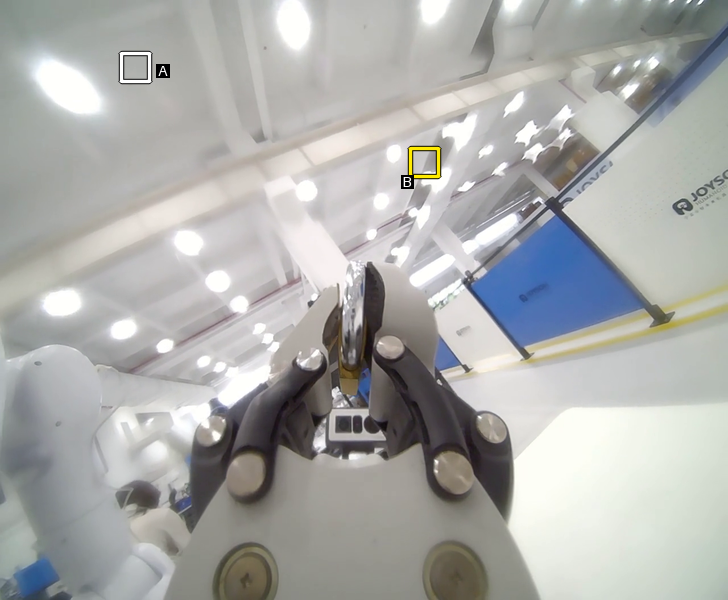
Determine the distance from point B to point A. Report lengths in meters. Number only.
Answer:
4.21
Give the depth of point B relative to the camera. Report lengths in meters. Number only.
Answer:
4.95
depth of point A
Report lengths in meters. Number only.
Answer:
2.20
